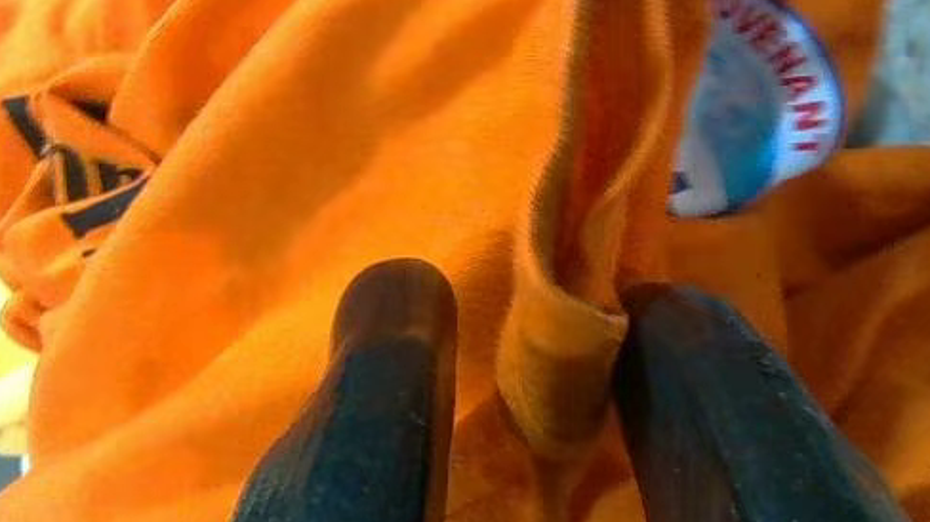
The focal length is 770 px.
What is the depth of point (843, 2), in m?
0.14
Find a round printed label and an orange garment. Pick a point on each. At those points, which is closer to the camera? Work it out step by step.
Round printed label: at (763, 126), depth ~ 15.6 cm
Orange garment: at (204, 132), depth ~ 12.9 cm
Depths: 12.9 < 15.6
Closer to the camera: orange garment
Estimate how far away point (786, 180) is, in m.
0.16
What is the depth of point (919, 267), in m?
0.16
